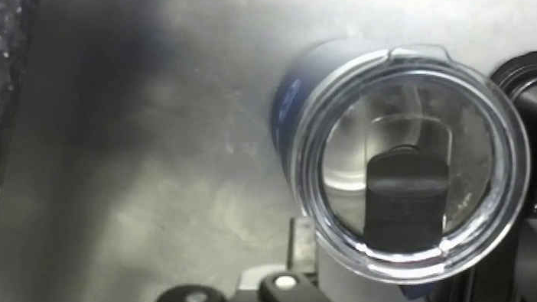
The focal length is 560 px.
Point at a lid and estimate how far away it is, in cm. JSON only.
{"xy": [411, 162], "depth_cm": 22.5}
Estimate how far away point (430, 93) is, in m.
0.223
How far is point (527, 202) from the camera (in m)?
0.307
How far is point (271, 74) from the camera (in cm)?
30.7
